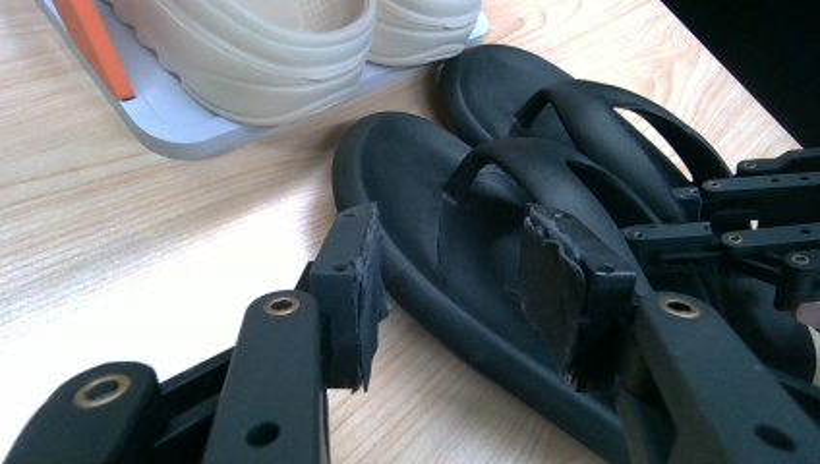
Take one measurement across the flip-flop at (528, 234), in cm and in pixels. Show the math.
Physical size ≈ 10.8 cm
Edge pixels: (450, 348), (582, 157)
Size in the image = √((582 - 450)² + (348 - 157)²) = 232 px
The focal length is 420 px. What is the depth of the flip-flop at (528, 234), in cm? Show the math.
Depth = focal length × physical size / size in the image = 420 × 10.8 / 232 = 19.6 cm
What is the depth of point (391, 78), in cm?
25.1
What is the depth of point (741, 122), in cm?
41.6
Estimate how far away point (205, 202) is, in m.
0.180
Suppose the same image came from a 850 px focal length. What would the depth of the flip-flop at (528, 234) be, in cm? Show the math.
Depth = focal length × physical size / size in the image = 850 × 10.8 / 232 = 39.6 cm
